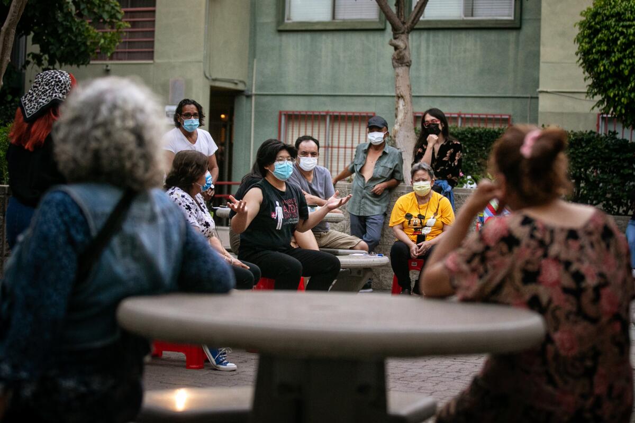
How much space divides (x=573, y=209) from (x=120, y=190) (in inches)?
59.2

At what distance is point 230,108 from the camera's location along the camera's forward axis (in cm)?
2109

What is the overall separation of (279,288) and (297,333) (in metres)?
4.86

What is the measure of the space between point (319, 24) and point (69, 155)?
17311mm

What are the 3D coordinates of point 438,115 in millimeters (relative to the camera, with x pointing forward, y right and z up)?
(10406, 1386, 1107)

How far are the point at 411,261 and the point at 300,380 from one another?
21.2ft

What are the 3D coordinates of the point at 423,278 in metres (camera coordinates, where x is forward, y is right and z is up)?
(3.18, 0.37, -0.24)

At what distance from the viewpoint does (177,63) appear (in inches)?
759

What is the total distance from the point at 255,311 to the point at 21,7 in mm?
5995

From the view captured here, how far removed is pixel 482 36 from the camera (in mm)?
18844

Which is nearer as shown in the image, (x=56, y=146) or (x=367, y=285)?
(x=56, y=146)

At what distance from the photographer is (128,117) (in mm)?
2871

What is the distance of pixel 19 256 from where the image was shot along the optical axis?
273 cm

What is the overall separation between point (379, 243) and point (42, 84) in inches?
258

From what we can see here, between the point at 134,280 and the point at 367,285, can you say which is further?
the point at 367,285

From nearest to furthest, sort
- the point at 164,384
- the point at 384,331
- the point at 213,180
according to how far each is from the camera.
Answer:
the point at 384,331, the point at 164,384, the point at 213,180

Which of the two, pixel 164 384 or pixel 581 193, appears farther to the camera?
pixel 581 193

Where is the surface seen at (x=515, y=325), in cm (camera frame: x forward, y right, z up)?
(264, 58, -33)

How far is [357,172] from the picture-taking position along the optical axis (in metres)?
10.9

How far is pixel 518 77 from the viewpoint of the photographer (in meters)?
18.7

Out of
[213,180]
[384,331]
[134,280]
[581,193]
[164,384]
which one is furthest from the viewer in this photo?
[581,193]

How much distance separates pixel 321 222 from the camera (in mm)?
9078

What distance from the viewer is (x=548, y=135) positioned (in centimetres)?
309
